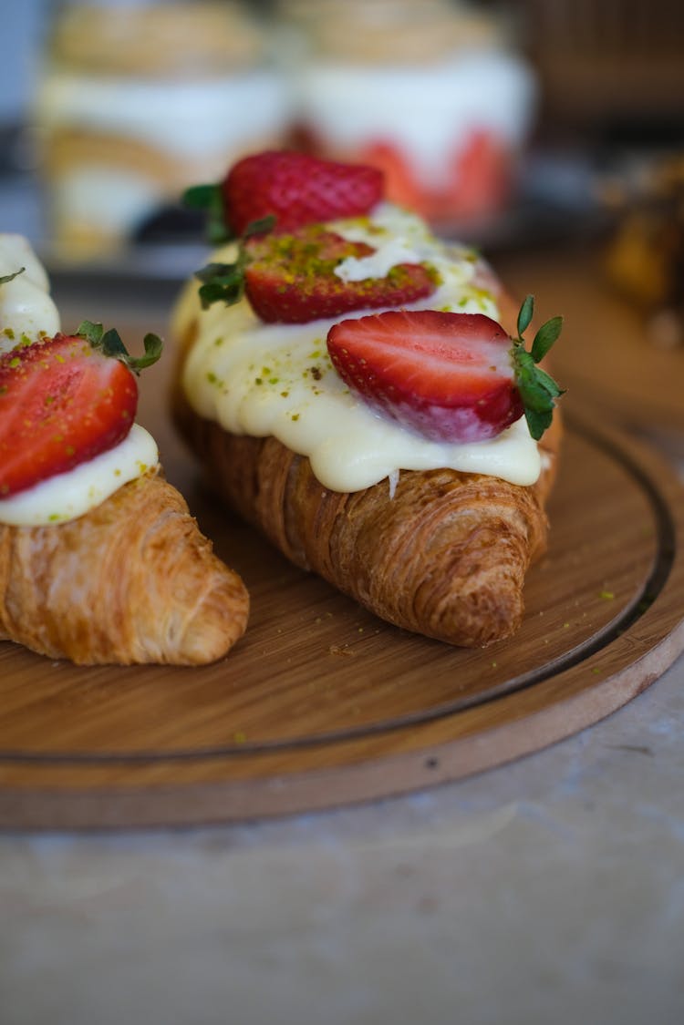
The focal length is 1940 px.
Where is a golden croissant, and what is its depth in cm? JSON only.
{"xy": [386, 534], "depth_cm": 38.3}
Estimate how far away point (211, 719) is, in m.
0.355
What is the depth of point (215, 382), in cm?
42.8
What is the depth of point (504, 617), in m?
0.372
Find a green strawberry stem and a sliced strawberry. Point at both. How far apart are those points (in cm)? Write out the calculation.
Green strawberry stem: pixel (533, 374), depth ≈ 37.2 cm
Sliced strawberry: pixel (430, 371), depth ≈ 37.5 cm
Difference across the image ≈ 1.9 cm
Depth difference = 37.5 − 37.2 = 0.3 cm
Straight-line distance = √(difference across the image² + depth difference²) = √(1.9² + 0.3²) = 1.9 cm
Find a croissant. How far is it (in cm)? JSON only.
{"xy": [332, 377], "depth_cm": 39.8}
